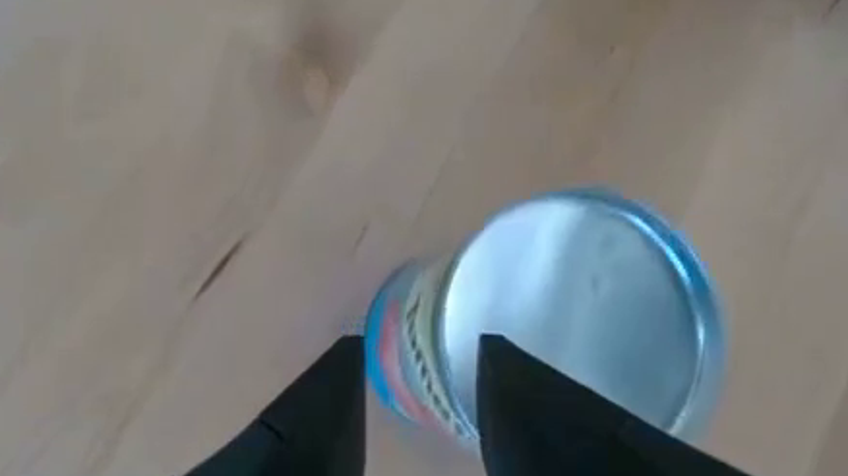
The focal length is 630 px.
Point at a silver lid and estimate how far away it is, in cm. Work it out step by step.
Location: (577, 279)
Endpoints: (441, 298), (719, 319)
Span in pixels = sqrt((719 - 441)**2 + (319 - 298)**2) = 279 px
Real span ~ 6.7 cm
Depth = focal length * real span / span in pixels = 630 * 6.7 / 279 = 15.1 cm
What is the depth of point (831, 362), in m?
0.254
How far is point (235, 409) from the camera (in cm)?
21.8
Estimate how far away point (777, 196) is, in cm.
26.2
